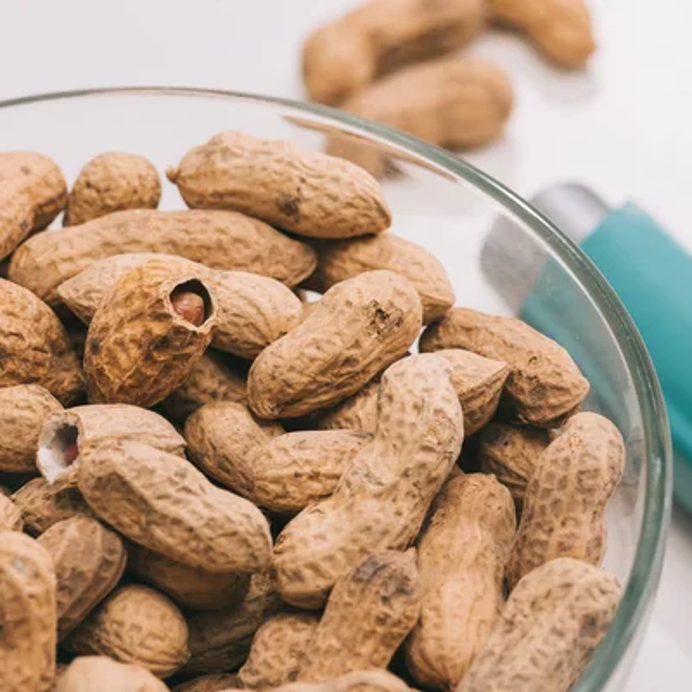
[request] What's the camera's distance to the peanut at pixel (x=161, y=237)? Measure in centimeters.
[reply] Close to 28.8 centimeters.
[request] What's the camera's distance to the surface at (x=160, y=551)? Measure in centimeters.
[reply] Close to 25.6 centimeters.
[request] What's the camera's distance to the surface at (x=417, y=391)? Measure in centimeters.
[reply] Close to 26.8 centimeters.
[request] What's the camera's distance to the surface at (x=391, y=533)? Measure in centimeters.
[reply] Close to 26.3 centimeters.
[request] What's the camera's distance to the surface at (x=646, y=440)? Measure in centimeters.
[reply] Close to 27.3 centimeters.
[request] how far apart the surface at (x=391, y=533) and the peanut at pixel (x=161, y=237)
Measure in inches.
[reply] Straight line: 2.1 inches.
